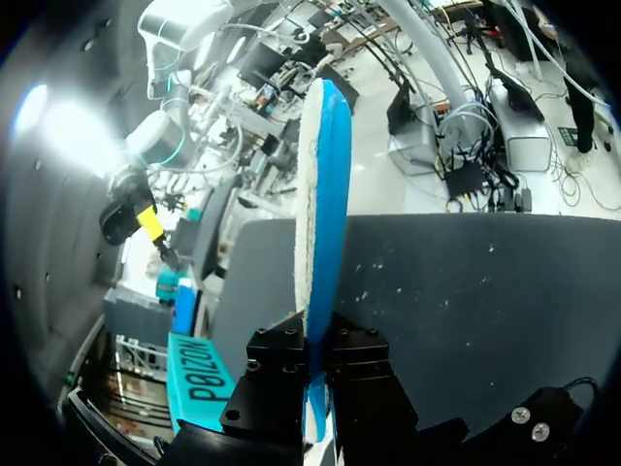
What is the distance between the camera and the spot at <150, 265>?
approx. 3.99 meters

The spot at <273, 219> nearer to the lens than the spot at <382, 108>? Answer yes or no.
yes

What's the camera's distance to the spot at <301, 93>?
approx. 1.64 meters

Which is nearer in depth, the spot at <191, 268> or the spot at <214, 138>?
the spot at <191, 268>

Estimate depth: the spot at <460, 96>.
approx. 0.52 meters

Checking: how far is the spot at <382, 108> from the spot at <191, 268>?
approx. 2.27 meters

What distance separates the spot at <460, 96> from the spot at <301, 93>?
approx. 1.58 meters

